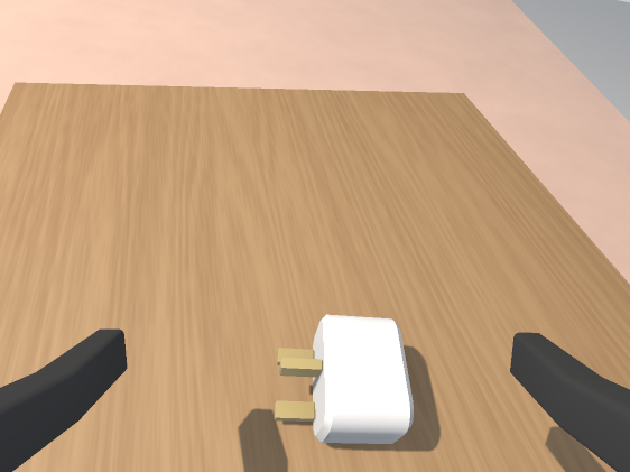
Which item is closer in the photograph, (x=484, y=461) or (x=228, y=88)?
(x=484, y=461)

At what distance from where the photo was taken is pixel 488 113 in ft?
1.176

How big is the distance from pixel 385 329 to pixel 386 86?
274 millimetres

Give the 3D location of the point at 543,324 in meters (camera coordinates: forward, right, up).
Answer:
(0.210, 0.124, -0.048)

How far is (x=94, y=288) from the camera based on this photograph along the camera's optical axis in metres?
0.181

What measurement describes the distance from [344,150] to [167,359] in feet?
0.602

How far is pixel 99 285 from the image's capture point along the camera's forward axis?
18.3 cm

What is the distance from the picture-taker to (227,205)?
0.228 meters

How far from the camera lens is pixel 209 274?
196 millimetres

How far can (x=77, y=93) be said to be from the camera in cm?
27.4

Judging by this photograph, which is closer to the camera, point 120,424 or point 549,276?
point 120,424

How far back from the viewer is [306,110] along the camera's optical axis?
12.11 inches

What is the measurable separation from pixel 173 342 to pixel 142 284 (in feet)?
0.115

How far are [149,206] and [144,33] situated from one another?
22.5 cm

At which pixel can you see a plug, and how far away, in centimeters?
(351, 381), 14.0 centimeters

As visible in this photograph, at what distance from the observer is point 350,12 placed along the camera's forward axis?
0.466 metres

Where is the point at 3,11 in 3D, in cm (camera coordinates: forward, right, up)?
(33.5, -27.2, 19.7)

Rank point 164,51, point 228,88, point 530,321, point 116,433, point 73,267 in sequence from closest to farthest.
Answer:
point 116,433 → point 73,267 → point 530,321 → point 228,88 → point 164,51
